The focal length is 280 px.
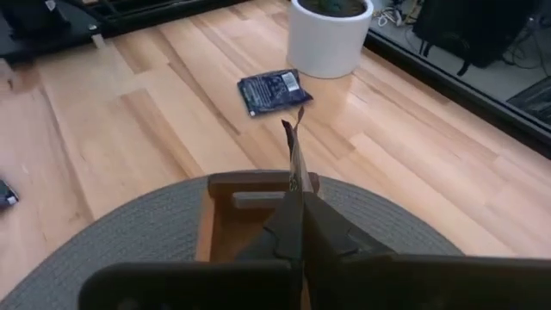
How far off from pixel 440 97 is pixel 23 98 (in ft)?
1.566

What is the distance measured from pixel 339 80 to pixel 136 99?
0.791ft

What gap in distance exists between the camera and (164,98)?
0.312 metres

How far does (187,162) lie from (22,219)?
131 mm

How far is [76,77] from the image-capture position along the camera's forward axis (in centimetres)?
33.0

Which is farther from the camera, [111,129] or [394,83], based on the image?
[394,83]

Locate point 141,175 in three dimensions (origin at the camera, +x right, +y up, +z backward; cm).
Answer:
(-11.8, -1.6, -24.8)

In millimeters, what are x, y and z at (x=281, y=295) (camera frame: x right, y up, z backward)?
(1, -18, -36)

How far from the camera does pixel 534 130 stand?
0.934 ft

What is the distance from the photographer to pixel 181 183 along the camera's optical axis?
0.796 feet

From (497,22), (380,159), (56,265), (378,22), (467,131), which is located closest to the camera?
(56,265)

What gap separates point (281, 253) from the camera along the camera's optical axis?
6.1 centimetres

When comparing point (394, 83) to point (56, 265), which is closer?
point (56, 265)

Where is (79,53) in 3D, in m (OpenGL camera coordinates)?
(-0.251, 0.134, -0.358)

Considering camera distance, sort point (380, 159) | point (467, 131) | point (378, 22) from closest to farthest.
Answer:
1. point (380, 159)
2. point (467, 131)
3. point (378, 22)

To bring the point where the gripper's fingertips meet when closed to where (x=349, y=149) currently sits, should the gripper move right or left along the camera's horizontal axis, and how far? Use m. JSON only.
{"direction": "right", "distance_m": 0.065}

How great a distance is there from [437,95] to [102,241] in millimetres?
382

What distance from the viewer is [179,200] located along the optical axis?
0.232 meters

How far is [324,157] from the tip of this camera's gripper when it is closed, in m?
0.167

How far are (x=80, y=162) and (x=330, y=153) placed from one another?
23.3 centimetres

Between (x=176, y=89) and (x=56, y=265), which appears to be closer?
(x=56, y=265)

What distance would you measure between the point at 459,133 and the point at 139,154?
1.082 feet

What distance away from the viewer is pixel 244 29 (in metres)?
0.417

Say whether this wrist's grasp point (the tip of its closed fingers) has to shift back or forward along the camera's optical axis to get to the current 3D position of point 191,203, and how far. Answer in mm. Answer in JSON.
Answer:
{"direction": "forward", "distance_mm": 122}

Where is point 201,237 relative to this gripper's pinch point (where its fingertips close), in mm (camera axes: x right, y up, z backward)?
(-53, -28, -55)

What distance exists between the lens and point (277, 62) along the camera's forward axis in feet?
1.208

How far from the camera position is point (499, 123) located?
30.6 centimetres
